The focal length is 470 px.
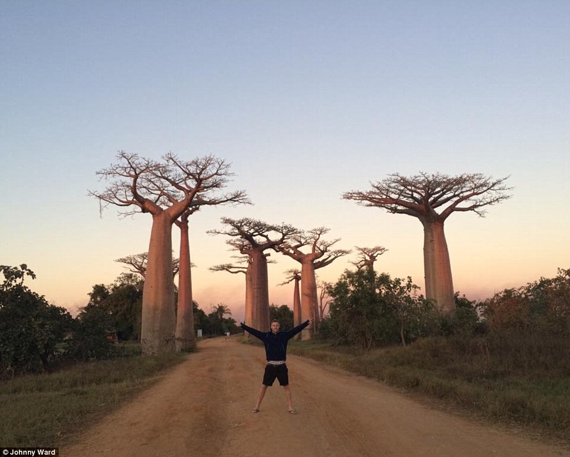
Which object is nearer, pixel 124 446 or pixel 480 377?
pixel 124 446

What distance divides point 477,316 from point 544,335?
821 centimetres

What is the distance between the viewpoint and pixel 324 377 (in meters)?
11.8

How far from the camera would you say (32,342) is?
13711 mm

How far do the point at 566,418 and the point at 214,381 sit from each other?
726cm

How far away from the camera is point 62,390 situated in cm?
1002

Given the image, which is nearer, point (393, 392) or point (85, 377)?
point (393, 392)

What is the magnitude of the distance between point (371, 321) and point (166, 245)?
946cm

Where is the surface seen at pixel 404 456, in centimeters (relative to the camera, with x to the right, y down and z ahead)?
(125, 238, 493)

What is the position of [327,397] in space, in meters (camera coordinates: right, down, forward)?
(0.76, 3.02, 8.42)

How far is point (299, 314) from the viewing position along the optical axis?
4841 centimetres

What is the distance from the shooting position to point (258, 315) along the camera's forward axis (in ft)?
122

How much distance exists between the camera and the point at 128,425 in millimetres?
6633

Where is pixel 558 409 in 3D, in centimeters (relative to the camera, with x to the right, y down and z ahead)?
(392, 259, 678)

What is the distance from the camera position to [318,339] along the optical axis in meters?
32.4

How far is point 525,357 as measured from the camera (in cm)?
1181

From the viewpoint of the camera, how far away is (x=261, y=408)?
7.39 m

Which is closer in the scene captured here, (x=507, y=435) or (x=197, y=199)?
(x=507, y=435)

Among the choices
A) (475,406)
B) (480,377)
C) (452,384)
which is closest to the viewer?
(475,406)

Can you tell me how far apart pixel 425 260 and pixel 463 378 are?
13998 millimetres

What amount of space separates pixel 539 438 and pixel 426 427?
1348 mm

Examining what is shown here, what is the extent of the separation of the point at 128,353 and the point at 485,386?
14.2 m

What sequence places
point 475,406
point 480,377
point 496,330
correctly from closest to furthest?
1. point 475,406
2. point 480,377
3. point 496,330
